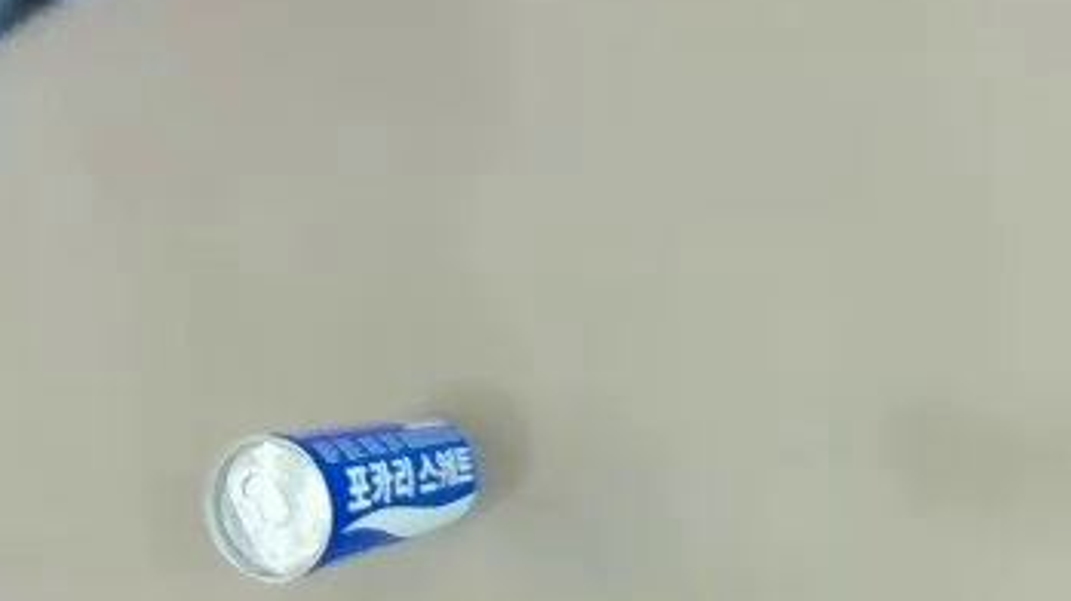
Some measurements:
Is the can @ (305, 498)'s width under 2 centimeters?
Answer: No
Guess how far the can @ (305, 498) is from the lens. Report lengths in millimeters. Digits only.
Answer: 374
